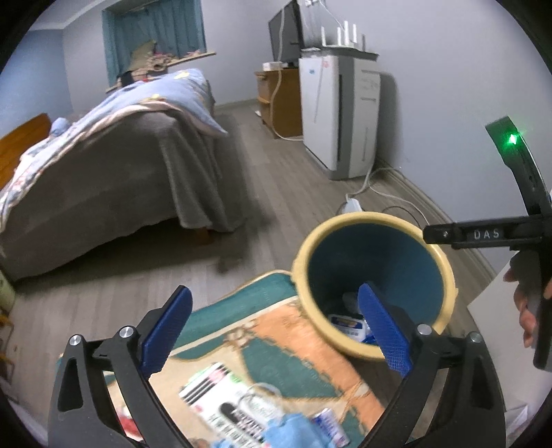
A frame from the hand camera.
Relative to the camera, the striped printed packet at 224,396 sits at a depth of 7 inches.
From the camera's viewpoint, the farther of the rug at 276,331 and the spot at pixel 137,373 is the rug at 276,331.
From where the picture was taken, the spot at pixel 249,133 is about 61 inches away.
Given the spot at pixel 369,217 and the spot at pixel 403,84, the farther one from the lens is the spot at pixel 403,84.
